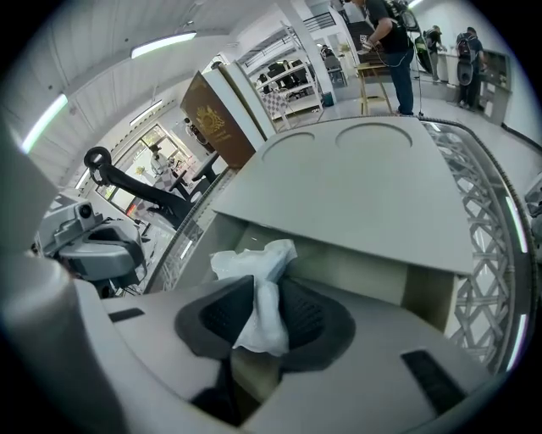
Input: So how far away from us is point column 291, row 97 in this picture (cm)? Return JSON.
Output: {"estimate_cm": 267.7}
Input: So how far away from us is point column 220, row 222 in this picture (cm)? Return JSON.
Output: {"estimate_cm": 16.7}
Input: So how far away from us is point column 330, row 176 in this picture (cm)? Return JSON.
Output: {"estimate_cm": 9.9}
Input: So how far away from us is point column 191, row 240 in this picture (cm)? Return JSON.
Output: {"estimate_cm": 25.5}
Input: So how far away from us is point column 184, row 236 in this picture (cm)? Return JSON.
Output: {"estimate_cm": 27.6}
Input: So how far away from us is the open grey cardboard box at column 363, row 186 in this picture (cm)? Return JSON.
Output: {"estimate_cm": 7.8}
